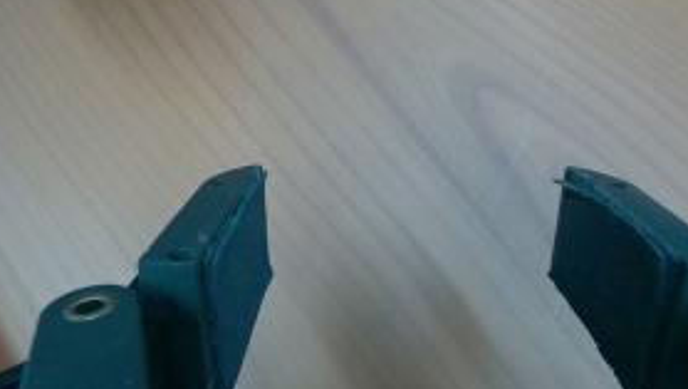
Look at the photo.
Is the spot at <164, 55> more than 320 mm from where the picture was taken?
Nope
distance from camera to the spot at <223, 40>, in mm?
163 mm
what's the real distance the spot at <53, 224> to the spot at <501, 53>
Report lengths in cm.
13.5 cm
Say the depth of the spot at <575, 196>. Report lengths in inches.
3.6 in
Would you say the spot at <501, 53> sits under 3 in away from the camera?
Nope
